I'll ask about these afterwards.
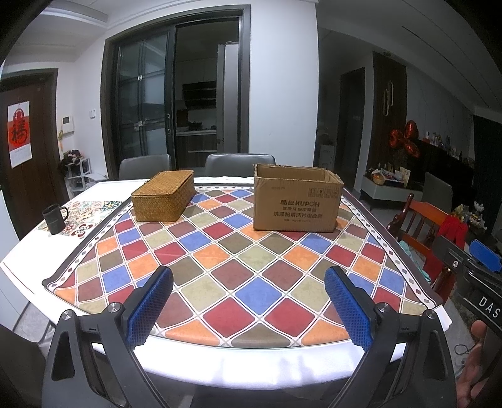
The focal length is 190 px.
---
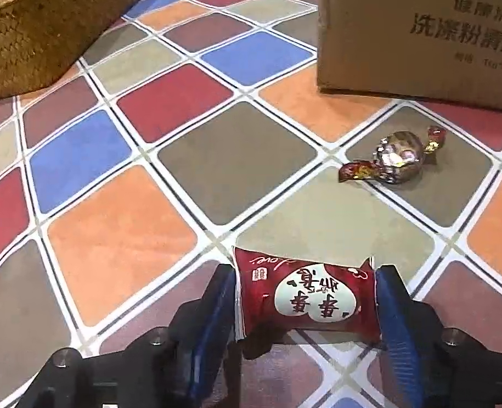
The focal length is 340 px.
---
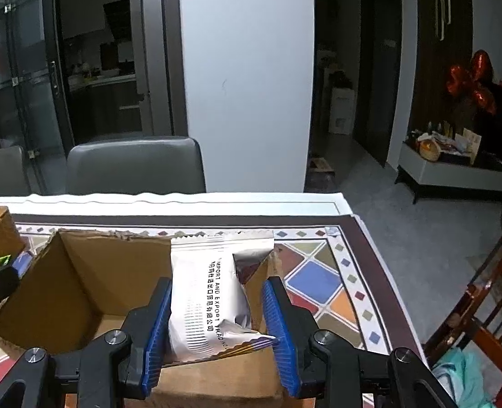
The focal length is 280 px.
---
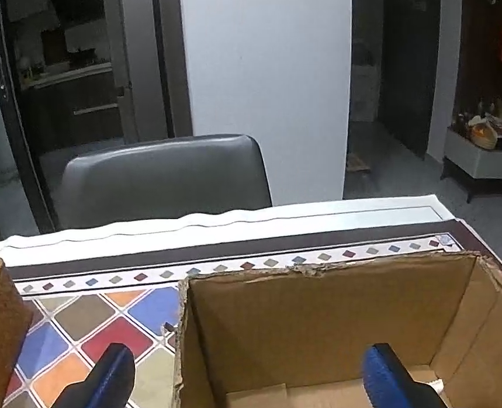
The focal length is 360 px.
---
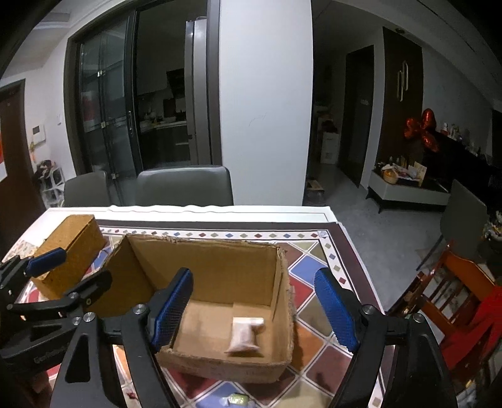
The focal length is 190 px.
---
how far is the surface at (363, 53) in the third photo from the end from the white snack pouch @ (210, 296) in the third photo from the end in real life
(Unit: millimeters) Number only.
3344
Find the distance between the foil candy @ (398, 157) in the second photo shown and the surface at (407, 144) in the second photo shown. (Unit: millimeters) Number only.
9
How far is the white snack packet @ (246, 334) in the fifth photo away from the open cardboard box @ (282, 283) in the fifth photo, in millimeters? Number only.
119
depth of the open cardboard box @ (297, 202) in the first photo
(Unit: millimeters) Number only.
471
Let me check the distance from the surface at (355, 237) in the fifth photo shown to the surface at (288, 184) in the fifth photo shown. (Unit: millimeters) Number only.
808
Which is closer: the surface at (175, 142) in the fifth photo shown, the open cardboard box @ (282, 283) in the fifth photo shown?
open cardboard box @ (282, 283) in the fifth photo shown
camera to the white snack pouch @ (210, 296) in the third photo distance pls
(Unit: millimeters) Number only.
97
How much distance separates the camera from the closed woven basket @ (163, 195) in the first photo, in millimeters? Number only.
512
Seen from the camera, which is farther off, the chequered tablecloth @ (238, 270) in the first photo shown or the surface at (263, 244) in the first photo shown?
surface at (263, 244) in the first photo shown
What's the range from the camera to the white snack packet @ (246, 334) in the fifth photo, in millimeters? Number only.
244
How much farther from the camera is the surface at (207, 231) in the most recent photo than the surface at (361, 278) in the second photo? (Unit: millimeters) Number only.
382
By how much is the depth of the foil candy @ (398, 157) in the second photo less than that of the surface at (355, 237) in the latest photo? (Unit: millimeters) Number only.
1412
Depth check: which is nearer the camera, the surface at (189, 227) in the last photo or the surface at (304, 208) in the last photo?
surface at (189, 227) in the last photo
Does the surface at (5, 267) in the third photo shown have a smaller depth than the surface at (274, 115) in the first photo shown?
yes
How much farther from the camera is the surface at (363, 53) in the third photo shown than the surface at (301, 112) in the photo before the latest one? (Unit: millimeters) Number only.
1370
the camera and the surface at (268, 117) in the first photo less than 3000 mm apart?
yes
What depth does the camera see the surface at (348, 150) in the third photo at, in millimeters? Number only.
2882
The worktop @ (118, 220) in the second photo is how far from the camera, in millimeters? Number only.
157
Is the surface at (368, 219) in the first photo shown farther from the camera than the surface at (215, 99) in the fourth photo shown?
no
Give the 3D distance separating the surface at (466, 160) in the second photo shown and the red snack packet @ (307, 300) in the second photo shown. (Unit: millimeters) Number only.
124
